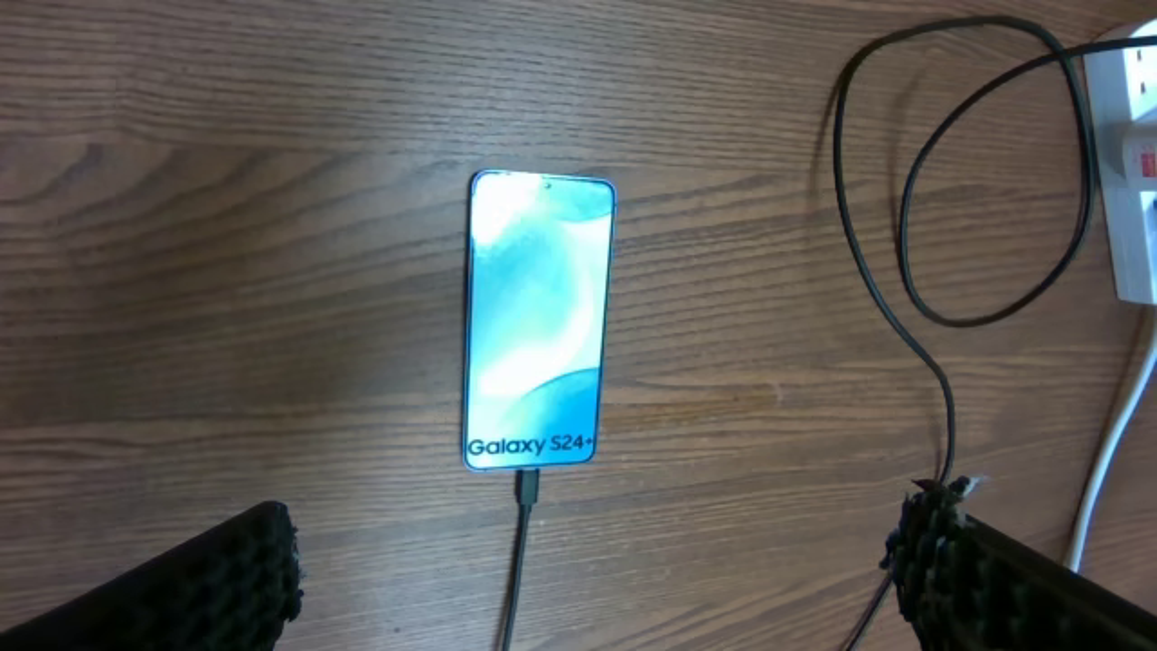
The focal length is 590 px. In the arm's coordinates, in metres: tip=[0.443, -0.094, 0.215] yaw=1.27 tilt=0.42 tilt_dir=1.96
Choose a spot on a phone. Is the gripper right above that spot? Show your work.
Phone: pixel (539, 214)
Where the gripper would land: (436, 311)
Error right in the image: about 0.052 m
Error up in the image: about 0.049 m
Image right, in the arm's axes = (cos(yaw), sin(yaw)) = (cos(1.27), sin(1.27)) = (0.296, 0.955)
Image up, in the arm's axes = (-sin(yaw), cos(yaw)) = (-0.955, 0.296)
Move = error right * image right + error up * image up = 0.052 * (0.296, 0.955) + 0.049 * (-0.955, 0.296) = (-0.031, 0.064) m
Target = tip + move = (0.443, -0.094) + (-0.031, 0.064) = (0.412, -0.030) m
Distance to move = sqrt((-0.031)^2 + 0.064^2) = 0.071 m
Lined up (within 0.02 m)? 0.071 >= 0.02, so no
